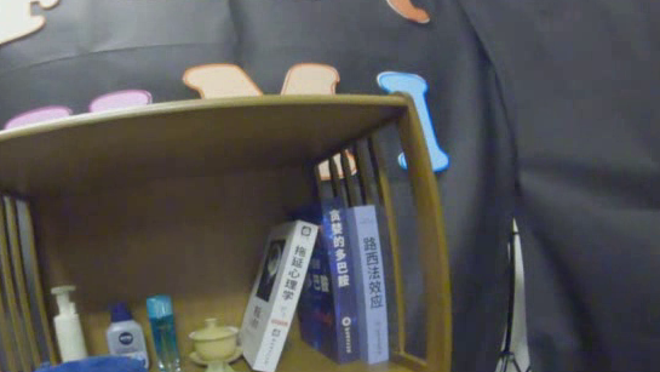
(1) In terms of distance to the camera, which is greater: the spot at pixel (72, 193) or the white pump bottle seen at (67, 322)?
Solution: spot at pixel (72, 193)
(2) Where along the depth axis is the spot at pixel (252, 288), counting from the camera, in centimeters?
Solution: 66.4
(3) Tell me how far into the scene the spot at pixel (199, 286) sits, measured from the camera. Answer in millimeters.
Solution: 650
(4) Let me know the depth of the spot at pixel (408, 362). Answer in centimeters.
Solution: 48.5
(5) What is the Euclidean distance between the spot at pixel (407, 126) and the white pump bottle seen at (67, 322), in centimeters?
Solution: 58.7
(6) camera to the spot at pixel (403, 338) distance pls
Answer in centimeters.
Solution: 50.5
